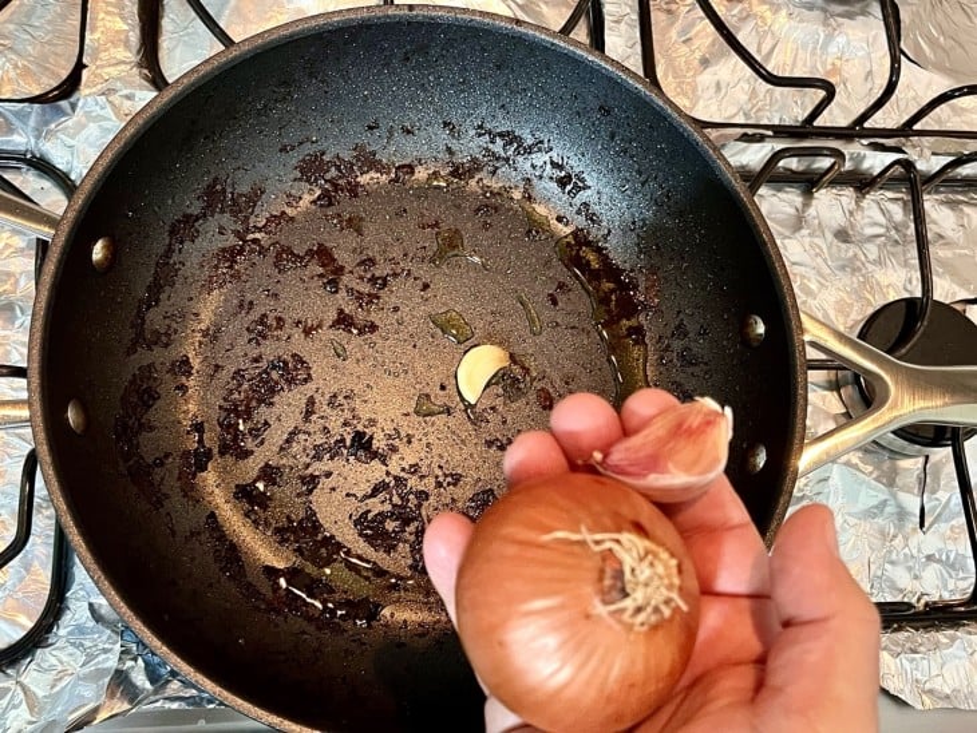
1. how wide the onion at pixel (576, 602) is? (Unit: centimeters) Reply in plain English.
Edge to edge, the onion at pixel (576, 602) spans 7.6 cm.
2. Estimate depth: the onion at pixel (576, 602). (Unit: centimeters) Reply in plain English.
Seen from the camera, the onion at pixel (576, 602) lies at a depth of 37.5 cm.
